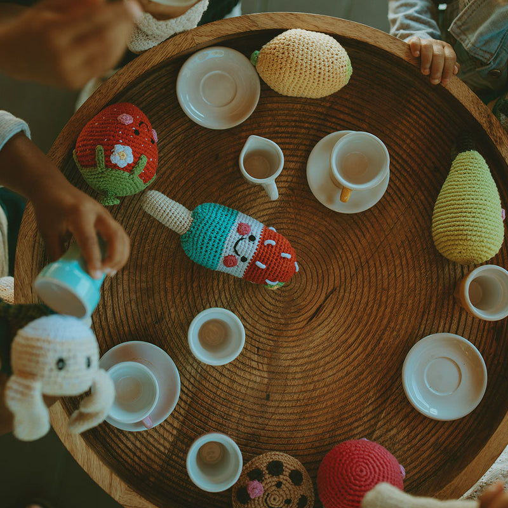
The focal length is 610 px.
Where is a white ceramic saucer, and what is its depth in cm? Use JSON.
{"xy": [444, 376], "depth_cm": 75.1}
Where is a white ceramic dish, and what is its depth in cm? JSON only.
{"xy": [158, 371], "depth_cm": 74.2}
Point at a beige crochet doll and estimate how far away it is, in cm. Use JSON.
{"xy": [55, 374], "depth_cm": 55.4}
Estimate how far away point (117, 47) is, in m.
0.477
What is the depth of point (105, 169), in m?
0.683
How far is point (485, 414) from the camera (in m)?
0.759
